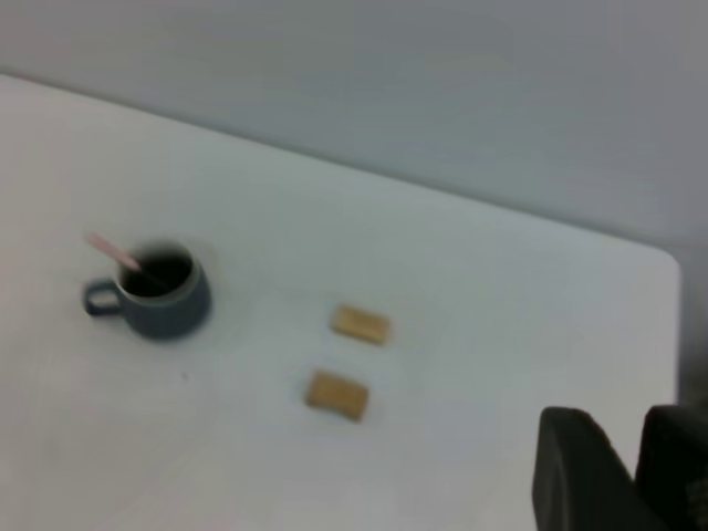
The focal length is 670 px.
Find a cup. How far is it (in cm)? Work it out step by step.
Location: (166, 309)
Opposite edges: (129, 270), (180, 336)
Size in pixels = sqrt((180 - 129)^2 + (336 - 270)^2) = 83 px
Actual size: about 8.7 cm
Depth = focal length * actual size / size in pixels = 670 * 8.7 / 83 = 70.2 cm
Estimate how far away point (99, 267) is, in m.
0.762
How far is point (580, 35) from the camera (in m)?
0.636
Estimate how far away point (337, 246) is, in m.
0.810
